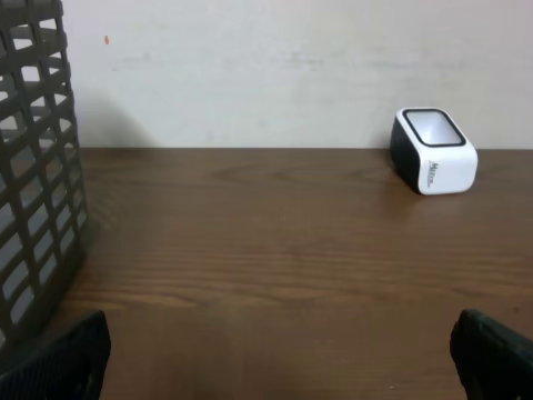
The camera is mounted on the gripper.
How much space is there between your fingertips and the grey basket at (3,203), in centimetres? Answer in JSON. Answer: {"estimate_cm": 20.6}
